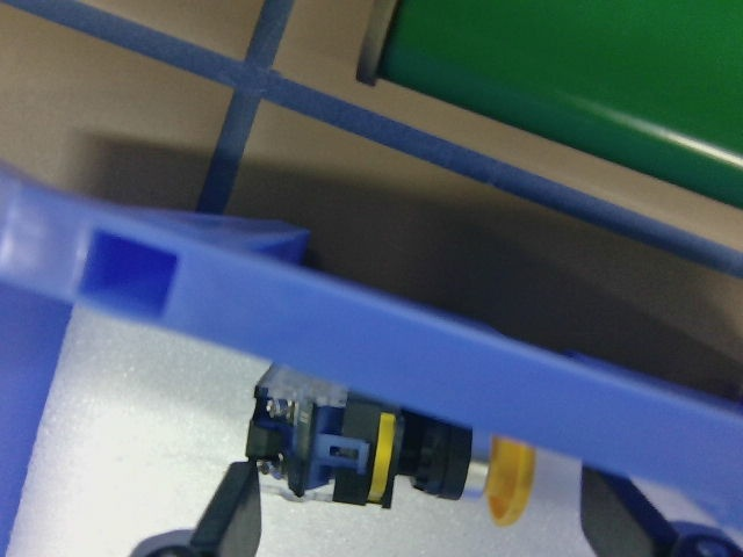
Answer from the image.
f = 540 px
How should the jaws travel relative to themselves to get to the yellow button at (372, 447)? (Unit: millimeters)
Answer:
13 mm left, then 14 mm up, then 13 mm back
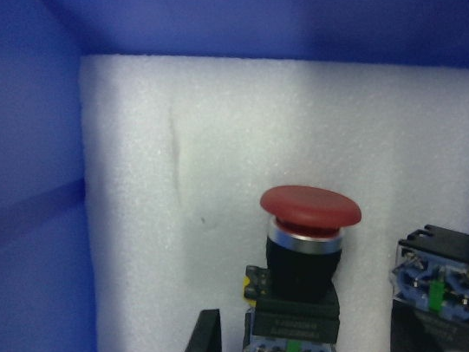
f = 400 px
How should the jaws travel relative to themselves to get to the red button at (309, 233)? (Unit: millimeters)
Answer:
1 mm right, then 40 mm up, then 7 mm back
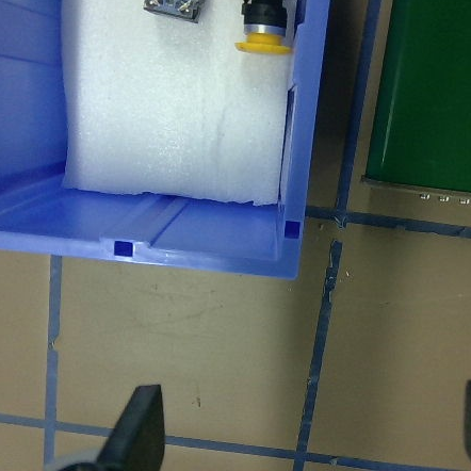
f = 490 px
How should the jaws travel relative to themselves to get to the yellow-capped button at (264, 12)? (Unit: millimeters)
Answer:
18 mm left, then 174 mm up, then 190 mm forward
